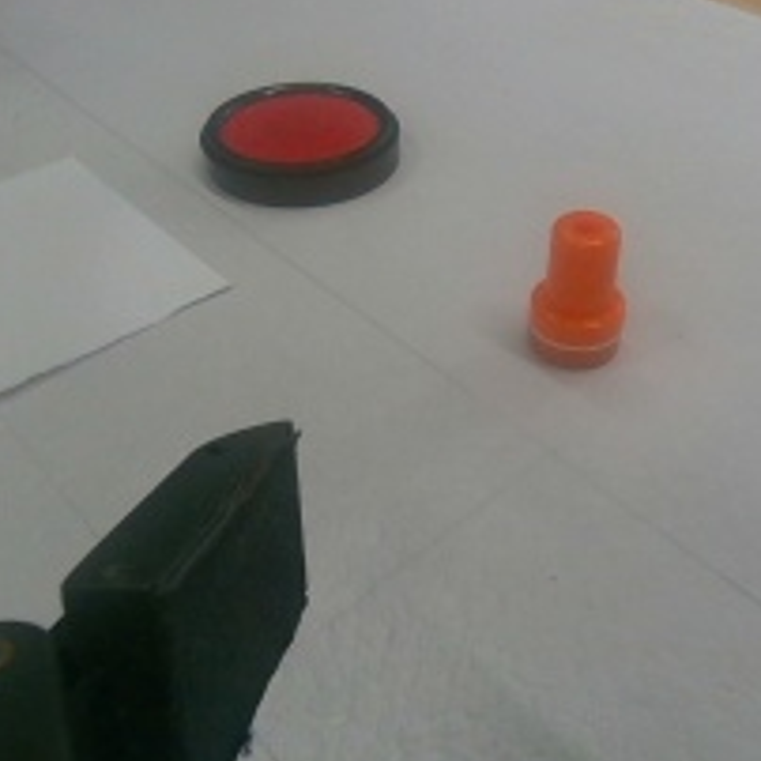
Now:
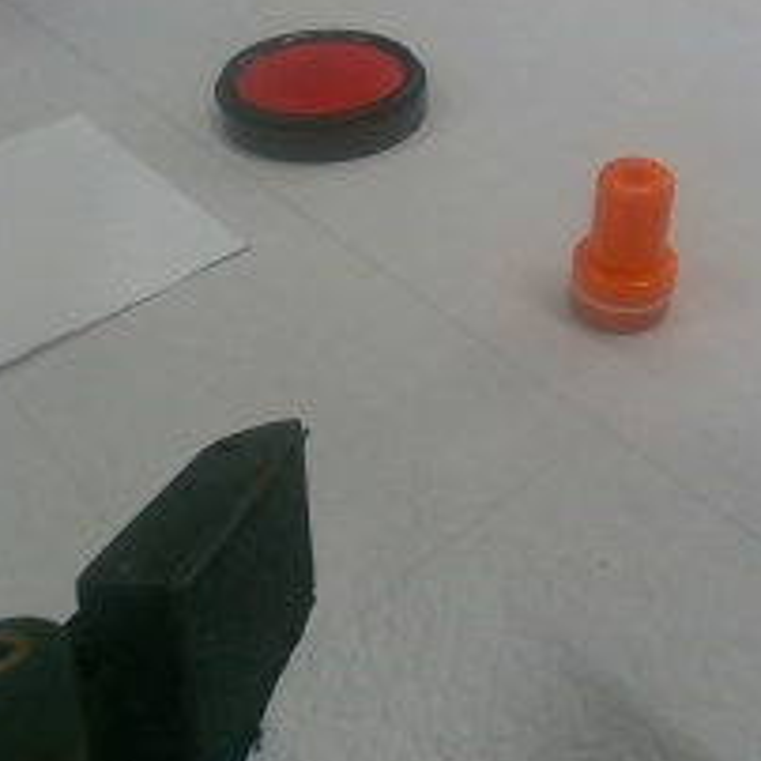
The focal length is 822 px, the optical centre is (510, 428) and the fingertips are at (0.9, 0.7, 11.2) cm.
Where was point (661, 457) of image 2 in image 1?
[608, 483]
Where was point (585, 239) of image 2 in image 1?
[542, 283]
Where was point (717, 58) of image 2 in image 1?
[668, 116]
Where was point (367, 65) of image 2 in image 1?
[344, 117]
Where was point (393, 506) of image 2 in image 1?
[362, 526]
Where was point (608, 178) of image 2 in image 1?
[562, 229]
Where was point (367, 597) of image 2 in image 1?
[337, 608]
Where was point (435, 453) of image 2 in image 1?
[401, 478]
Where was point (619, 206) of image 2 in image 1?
[572, 254]
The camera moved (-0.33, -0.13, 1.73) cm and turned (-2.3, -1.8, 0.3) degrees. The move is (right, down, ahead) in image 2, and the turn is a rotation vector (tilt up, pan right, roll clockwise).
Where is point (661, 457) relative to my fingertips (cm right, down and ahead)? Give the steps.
Same point in image 1: (608, 483)
Lens distortion: small
With the camera's turn undone = (608, 483) rotated by (2.3, 1.8, -0.3) degrees = (634, 450)
Disparity in x = 634 - 661 = -27 px
Pixels from centre = 634 - 510 = 124 px
Depth = (focal length * move right - pixels from centre * move ahead) / disparity = (822 * (-0.33) - 124 * 1.73) / (-27) = (-271.26 - 214.52) / (-27) = -485.78 / (-27) = 18.0 cm
Right of the camera = (x - centre x) * depth / focal length = (661 - 510) * 18.0 / 822 = 3.3 cm
Down from the camera = (y - centre y) * depth / focal length = (457 - 428) * 18.0 / 822 = 0.6 cm
Offset = (right, down, depth) - fingertips = (3.3, 0.6, 18.0) - (0.9, 0.7, 11.2) = (2.4, -0.1, 6.8) cm
Between the fingers? no
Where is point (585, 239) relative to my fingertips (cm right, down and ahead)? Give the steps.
Same point in image 1: (542, 283)
Lens distortion: small
With the camera's turn undone = (542, 283) rotated by (2.3, 1.8, -0.3) degrees = (567, 248)
Disparity in x = 567 - 585 = -18 px
Pixels from centre = 567 - 510 = 57 px
Depth = (focal length * move right - pixels from centre * move ahead) / disparity = (822 * (-0.33) - 57 * 1.73) / (-18) = (-271.26 - 98.61) / (-18) = -369.87 / (-18) = 20.5 cm
Right of the camera = (x - centre x) * depth / focal length = (585 - 510) * 20.5 / 822 = 1.9 cm
Down from the camera = (y - centre y) * depth / focal length = (239 - 428) * 20.5 / 822 = -4.7 cm
Offset = (right, down, depth) - fingertips = (1.9, -4.7, 20.5) - (0.9, 0.7, 11.2) = (1.0, -5.4, 9.3) cm
Between the fingers? no
